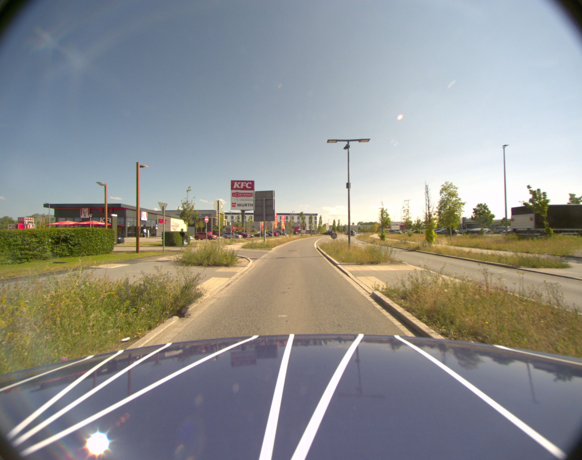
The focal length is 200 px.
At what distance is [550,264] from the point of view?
9015mm

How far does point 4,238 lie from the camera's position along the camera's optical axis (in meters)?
7.98

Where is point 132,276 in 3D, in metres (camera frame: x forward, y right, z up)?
(7.14, -5.57, -1.54)

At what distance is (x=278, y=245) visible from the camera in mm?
22099

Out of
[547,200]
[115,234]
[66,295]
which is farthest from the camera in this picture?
[547,200]

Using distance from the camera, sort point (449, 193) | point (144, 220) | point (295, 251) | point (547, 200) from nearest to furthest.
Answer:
point (295, 251), point (547, 200), point (449, 193), point (144, 220)

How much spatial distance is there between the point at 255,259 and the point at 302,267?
12.4ft

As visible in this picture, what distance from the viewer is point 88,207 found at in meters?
40.4

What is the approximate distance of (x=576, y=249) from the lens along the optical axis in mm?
14059

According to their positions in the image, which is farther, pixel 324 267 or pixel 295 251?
pixel 295 251

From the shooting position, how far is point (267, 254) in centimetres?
1521

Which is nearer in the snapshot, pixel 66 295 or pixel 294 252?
pixel 66 295

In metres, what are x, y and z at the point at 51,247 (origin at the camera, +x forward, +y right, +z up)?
(9.61, -11.33, -0.73)

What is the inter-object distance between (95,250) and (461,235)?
39.0 m

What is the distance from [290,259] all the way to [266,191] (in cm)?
1311

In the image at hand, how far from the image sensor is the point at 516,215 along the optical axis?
21.8 m

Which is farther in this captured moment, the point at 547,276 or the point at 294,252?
the point at 294,252

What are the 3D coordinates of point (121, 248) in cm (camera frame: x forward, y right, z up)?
(1828, -1529, -145)

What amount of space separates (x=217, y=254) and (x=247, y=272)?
1585mm

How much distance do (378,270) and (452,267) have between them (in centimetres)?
401

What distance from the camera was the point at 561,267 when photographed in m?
8.47

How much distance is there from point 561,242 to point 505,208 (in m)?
8.79

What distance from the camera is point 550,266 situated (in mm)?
8754
